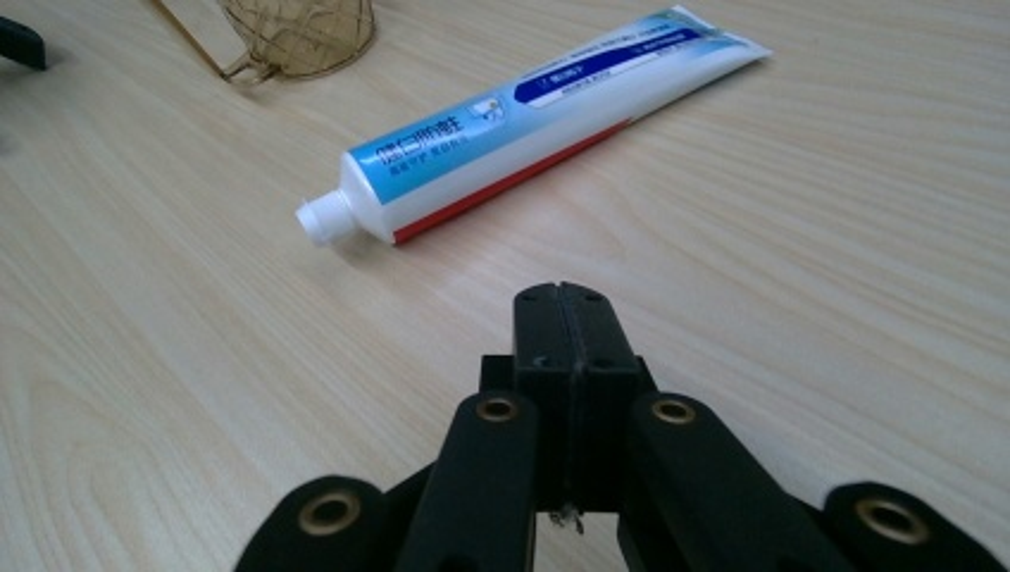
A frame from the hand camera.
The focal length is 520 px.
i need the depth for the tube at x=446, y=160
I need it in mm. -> 185 mm
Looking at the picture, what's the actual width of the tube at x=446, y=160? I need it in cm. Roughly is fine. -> 3 cm
